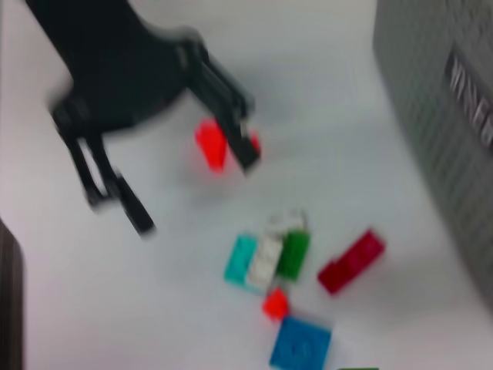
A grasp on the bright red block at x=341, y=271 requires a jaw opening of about 1.5cm.
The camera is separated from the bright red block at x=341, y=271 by 29.4cm.
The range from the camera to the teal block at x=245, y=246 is 30.5cm.
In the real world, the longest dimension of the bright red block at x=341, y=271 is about 4.7cm.
